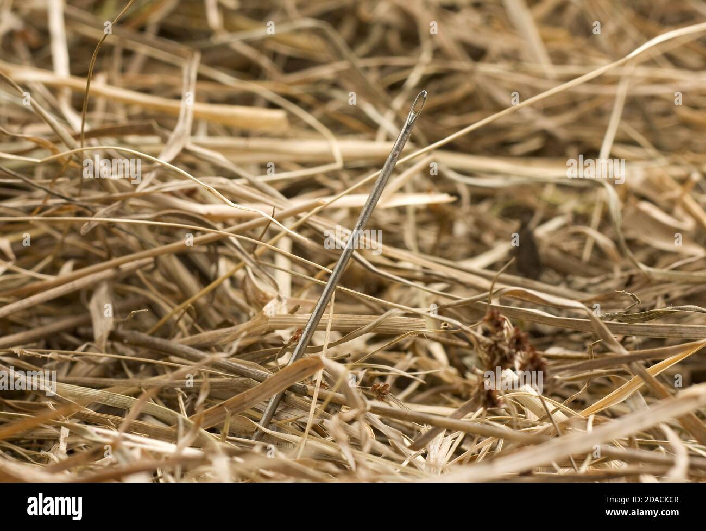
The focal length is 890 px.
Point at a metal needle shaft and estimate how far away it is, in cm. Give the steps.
Pixel: (346, 254)
Edge pixels: (256, 437), (425, 90)
Apparent size = √((425 − 256)² + (437 − 90)²) = 386 px
Real size ≈ 5.8 cm
Depth = focal length × real size / apparent size = 890 × 5.8 / 386 = 13.4 cm
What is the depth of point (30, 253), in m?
0.176
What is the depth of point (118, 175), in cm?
16.7
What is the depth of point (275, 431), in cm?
13.4
